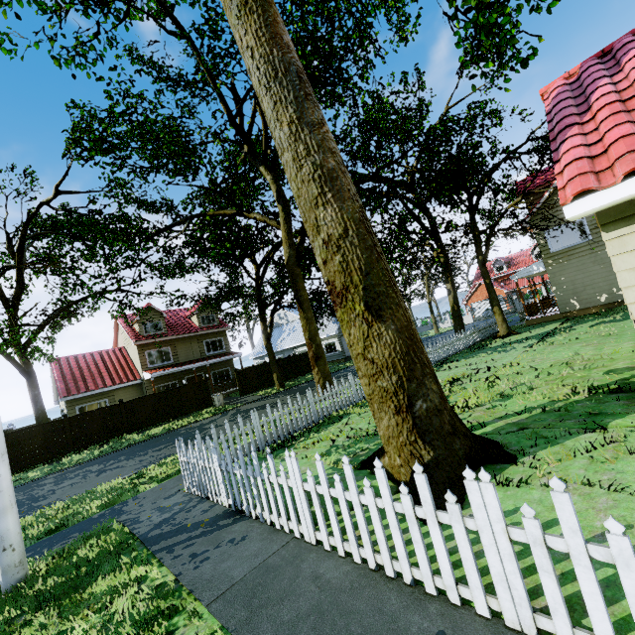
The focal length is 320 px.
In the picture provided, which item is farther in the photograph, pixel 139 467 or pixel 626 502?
pixel 139 467

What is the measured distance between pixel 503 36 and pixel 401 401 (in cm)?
1172

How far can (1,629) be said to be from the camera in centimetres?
392

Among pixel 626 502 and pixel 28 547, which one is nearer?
pixel 626 502

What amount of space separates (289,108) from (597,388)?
7534mm

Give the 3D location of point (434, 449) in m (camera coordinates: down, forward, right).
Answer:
(1.72, 4.12, 1.51)

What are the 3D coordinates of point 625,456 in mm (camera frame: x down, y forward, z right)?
(1654, 3768, 3656)

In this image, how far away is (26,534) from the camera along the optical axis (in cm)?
706

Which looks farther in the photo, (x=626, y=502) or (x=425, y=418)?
(x=425, y=418)

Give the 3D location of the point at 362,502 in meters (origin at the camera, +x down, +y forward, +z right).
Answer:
(1.86, 3.20, 0.45)

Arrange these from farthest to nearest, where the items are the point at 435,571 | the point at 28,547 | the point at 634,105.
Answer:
the point at 28,547
the point at 634,105
the point at 435,571

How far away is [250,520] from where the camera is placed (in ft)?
15.9

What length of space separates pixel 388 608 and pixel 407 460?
1724mm

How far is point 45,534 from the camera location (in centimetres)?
672

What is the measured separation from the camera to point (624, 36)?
6367 millimetres

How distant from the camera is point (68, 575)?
15.5ft

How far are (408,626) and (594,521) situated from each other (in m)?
2.01

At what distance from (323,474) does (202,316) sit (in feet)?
95.3

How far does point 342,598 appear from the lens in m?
2.92

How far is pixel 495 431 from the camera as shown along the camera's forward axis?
544 centimetres

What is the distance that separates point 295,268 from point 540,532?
12885 mm

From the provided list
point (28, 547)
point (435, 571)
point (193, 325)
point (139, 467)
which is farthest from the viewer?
point (193, 325)

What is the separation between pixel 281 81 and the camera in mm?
5094
